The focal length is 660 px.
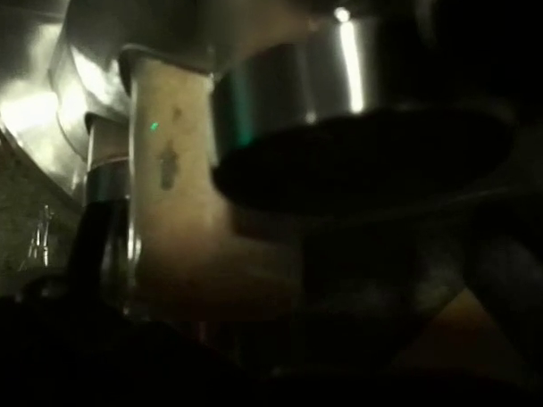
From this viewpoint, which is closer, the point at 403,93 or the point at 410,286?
the point at 403,93

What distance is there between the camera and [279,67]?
9.3 cm

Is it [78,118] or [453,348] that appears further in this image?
[453,348]

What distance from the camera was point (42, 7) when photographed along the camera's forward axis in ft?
0.799

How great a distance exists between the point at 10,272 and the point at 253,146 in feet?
0.614

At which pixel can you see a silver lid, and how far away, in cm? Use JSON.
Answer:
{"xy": [305, 90], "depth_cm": 9.1}

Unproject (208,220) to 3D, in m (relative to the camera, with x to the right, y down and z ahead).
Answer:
(-0.014, 0.004, 0.142)

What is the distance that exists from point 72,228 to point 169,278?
13.4cm

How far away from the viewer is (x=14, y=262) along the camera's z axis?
251 millimetres

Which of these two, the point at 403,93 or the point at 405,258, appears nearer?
the point at 403,93

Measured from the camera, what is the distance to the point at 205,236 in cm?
14.1

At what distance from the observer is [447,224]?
1.122 ft

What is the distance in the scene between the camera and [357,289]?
1.038ft

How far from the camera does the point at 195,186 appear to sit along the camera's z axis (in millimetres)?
143

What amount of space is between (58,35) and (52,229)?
80 mm

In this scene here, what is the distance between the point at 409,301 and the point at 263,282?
19.5 centimetres

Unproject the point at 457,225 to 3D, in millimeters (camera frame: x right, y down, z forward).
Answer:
(90, 10, 344)

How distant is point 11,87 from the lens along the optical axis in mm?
243
